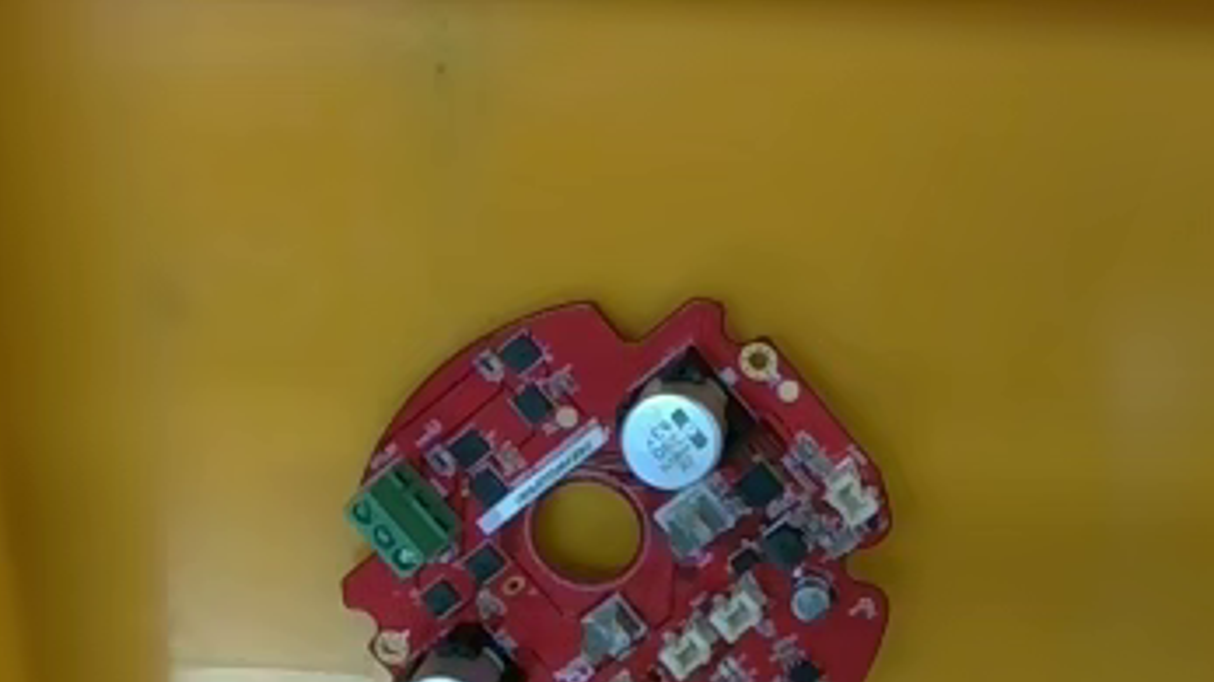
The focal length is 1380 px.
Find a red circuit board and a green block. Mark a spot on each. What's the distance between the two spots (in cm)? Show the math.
Red circuit board: pixel (774, 536), depth ~ 23.1 cm
Green block: pixel (397, 515), depth ~ 23.3 cm
Gap across the image ~ 6.4 cm
Depth gap = 23.3 - 23.1 = 0.2 cm
Straight-line distance = sqrt(gap across the image**2 + depth gap**2) = sqrt(6.4**2 + 0.2**2) = 6.4 cm
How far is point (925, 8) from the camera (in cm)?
21.4
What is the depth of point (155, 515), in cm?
24.2
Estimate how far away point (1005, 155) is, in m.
0.223
